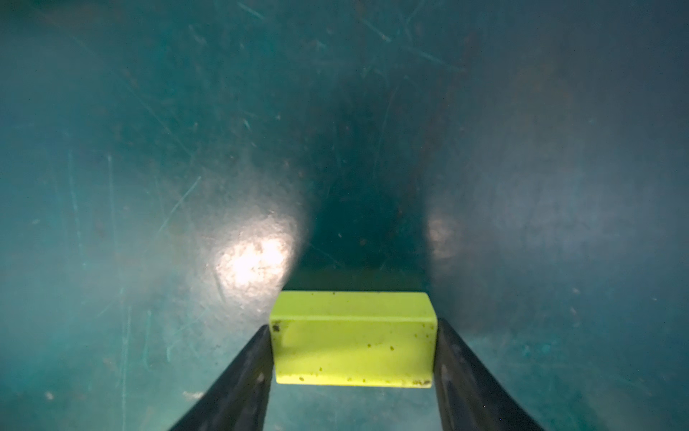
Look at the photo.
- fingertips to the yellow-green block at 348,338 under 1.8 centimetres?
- Yes.
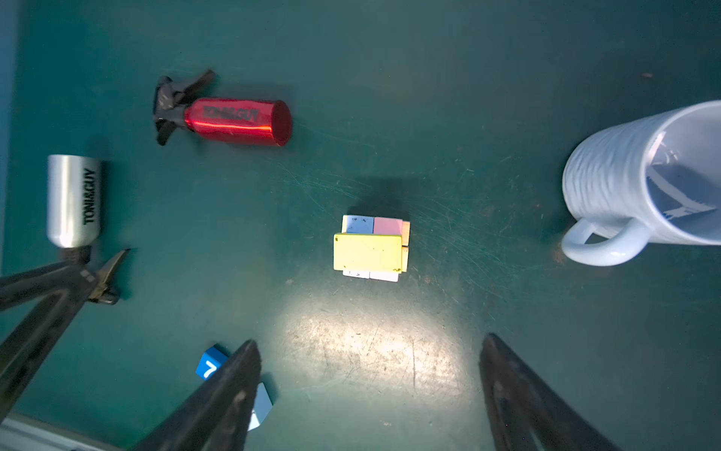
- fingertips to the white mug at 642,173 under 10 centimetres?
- No.
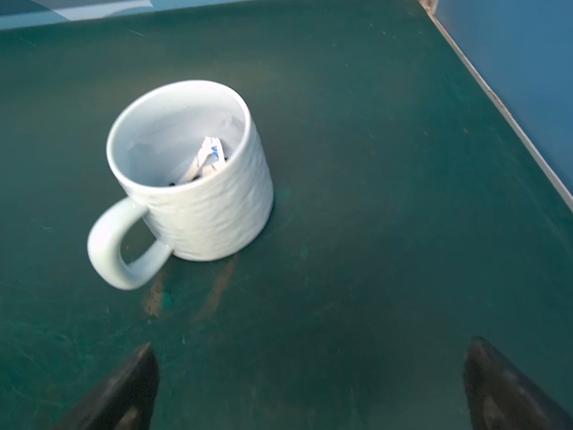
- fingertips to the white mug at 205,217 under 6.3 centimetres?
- No.
